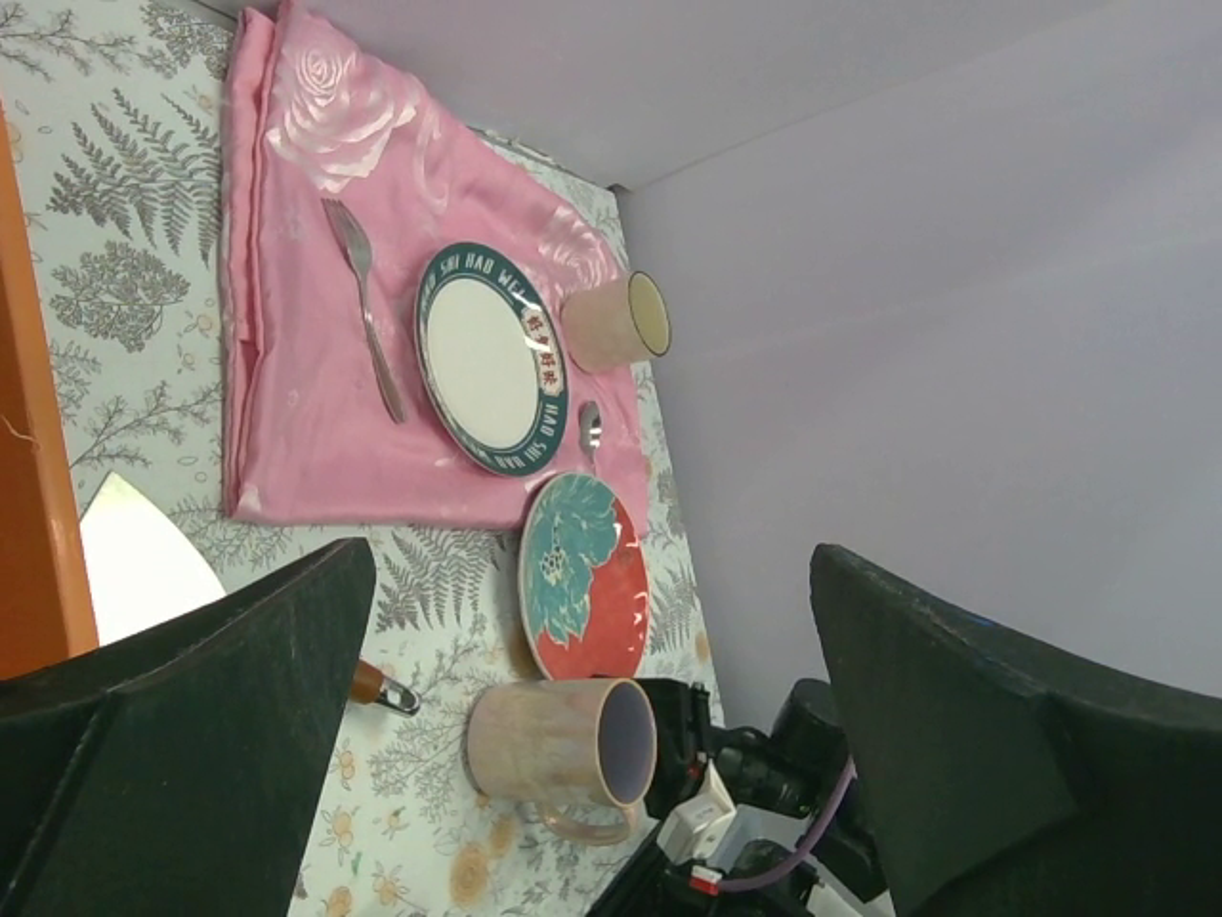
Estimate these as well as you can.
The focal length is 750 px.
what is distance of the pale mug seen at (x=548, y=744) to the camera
Somewhere near 510 mm.

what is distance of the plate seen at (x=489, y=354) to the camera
Somewhere near 645 mm.

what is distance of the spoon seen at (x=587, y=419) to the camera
Somewhere near 756 mm.

